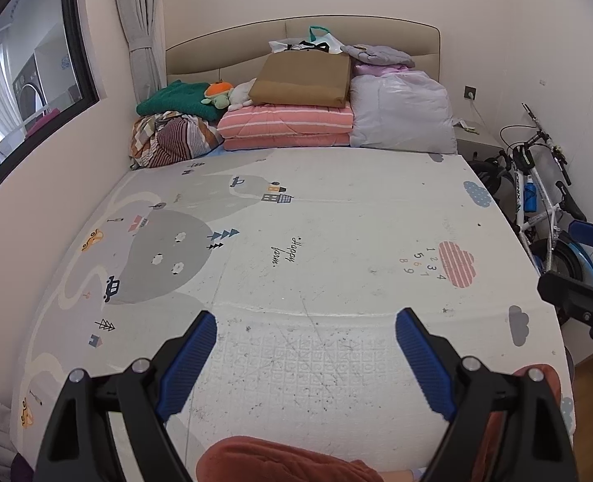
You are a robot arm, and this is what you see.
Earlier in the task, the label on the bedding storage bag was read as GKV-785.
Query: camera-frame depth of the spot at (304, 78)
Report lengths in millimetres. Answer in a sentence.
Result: The spot at (304, 78) has a depth from the camera of 931 millimetres.
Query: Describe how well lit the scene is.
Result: Fairly evenly lit indoors
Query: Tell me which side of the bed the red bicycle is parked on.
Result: The bicycle is on the right side of the bed, but its frame is white, not red.
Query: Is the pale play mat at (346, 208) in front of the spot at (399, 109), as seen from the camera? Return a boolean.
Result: true
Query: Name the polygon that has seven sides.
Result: Heptagon
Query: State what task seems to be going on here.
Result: Possibly tidying or making the bed
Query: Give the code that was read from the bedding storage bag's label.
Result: GKV-785
